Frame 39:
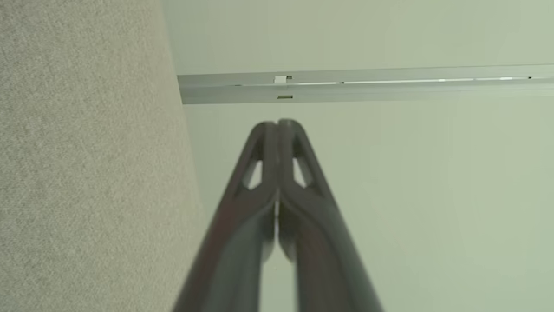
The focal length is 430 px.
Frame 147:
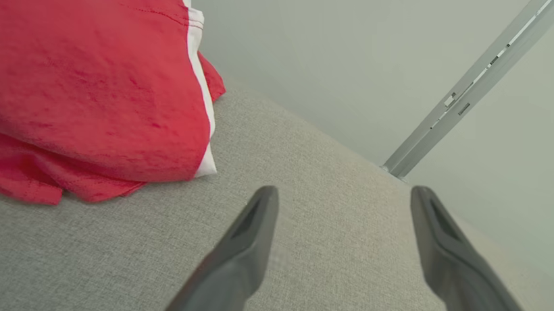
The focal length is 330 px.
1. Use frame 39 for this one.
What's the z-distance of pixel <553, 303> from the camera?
126.6 cm
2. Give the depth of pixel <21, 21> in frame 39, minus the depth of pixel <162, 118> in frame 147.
-4.5 cm
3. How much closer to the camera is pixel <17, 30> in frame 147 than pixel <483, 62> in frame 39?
64.6 cm
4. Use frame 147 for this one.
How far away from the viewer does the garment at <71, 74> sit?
20.7 cm
